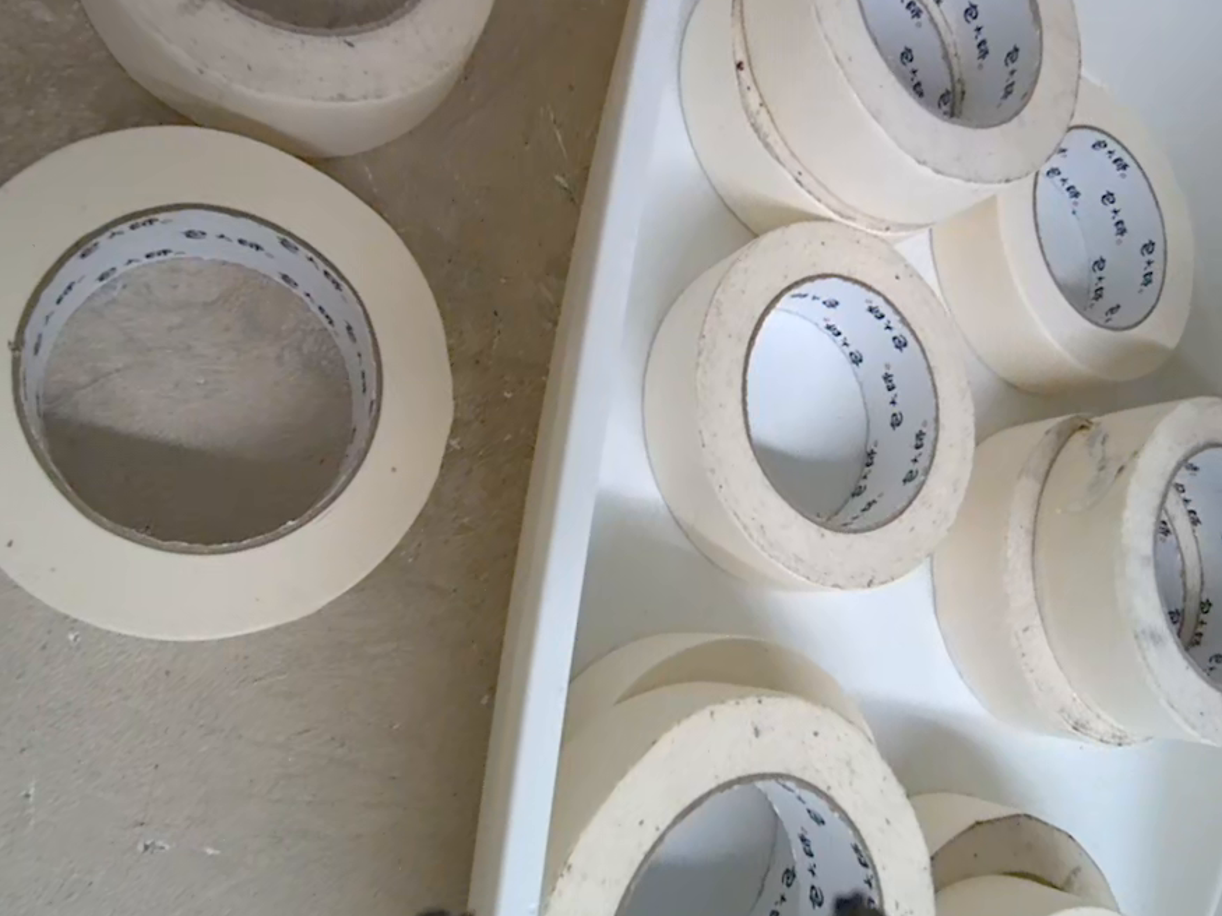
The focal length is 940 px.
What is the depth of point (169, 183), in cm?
22.6
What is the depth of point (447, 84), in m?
0.274
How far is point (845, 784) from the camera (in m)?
0.246
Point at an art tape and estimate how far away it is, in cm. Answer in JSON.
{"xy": [814, 272], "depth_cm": 30.9}
